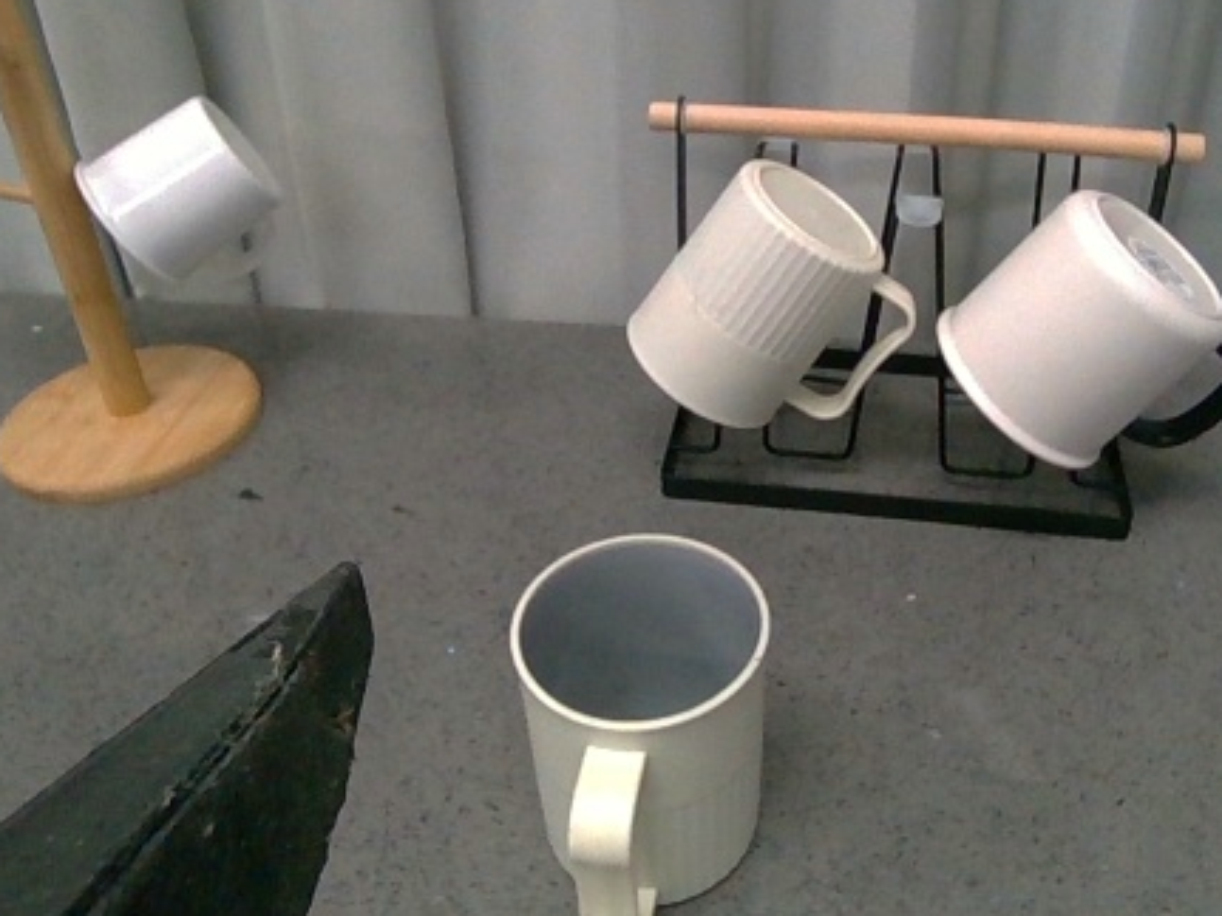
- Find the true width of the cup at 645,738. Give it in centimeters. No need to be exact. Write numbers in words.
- seven centimetres
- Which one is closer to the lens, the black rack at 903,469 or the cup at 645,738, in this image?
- the cup
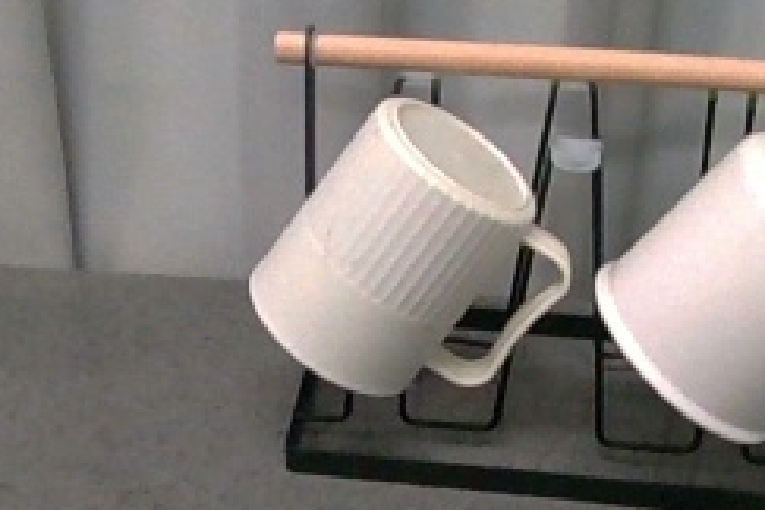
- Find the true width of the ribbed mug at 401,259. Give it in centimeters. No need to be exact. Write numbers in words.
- eleven centimetres
